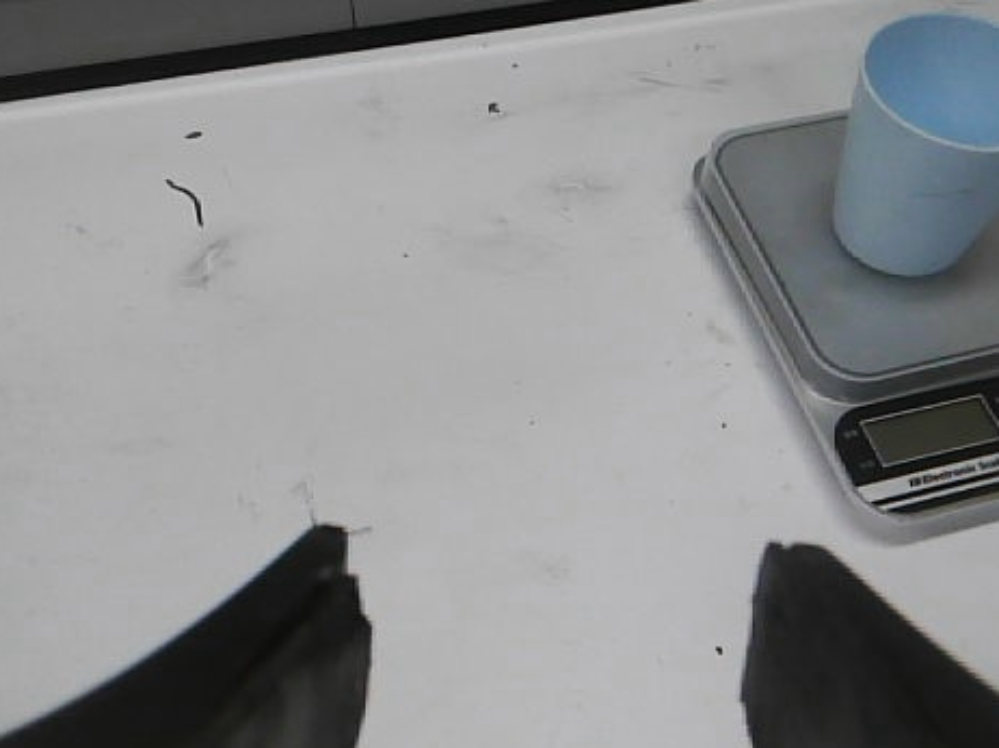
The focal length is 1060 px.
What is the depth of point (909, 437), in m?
0.413
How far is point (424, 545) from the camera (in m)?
0.399
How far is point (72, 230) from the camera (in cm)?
48.0
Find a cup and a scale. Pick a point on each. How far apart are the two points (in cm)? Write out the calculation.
Cup: at (958, 100), depth: about 42.7 cm
Scale: at (969, 392), depth: about 42.7 cm
Gap across the image: about 11.7 cm
Depth gap = 42.7 - 42.7 = 0.0 cm
Total distance = sqrt(gap across the image^2 + depth gap^2) = sqrt(11.7^2 + 0.0^2) = 11.7 cm
